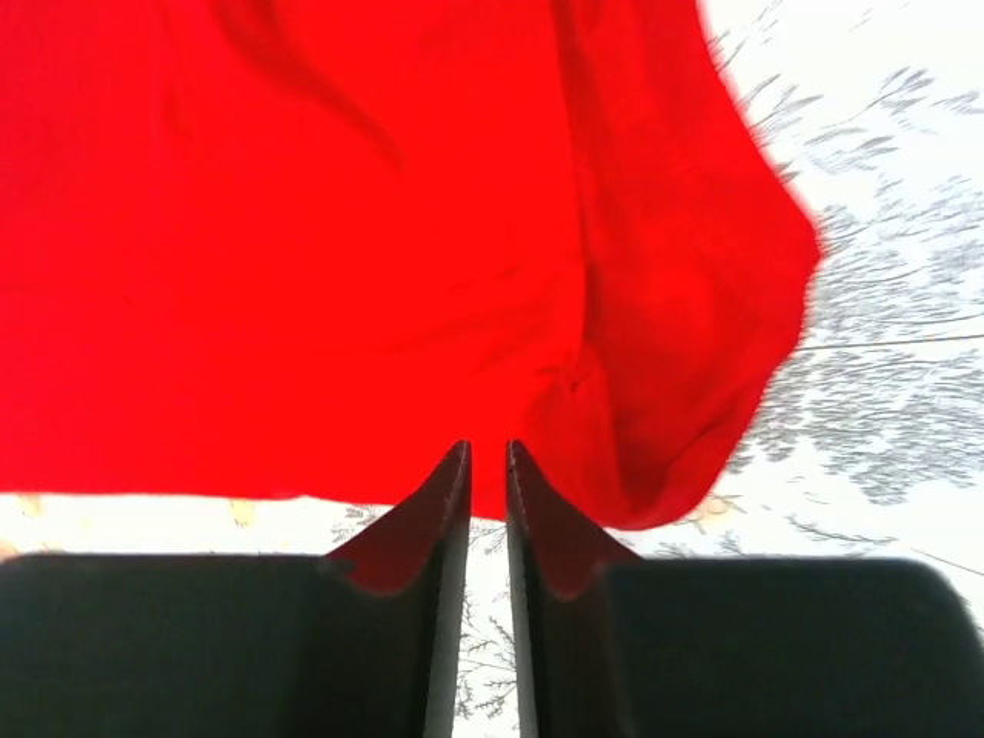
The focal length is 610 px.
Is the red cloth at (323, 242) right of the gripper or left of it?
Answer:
Left
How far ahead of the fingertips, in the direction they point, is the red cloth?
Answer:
10.2 centimeters
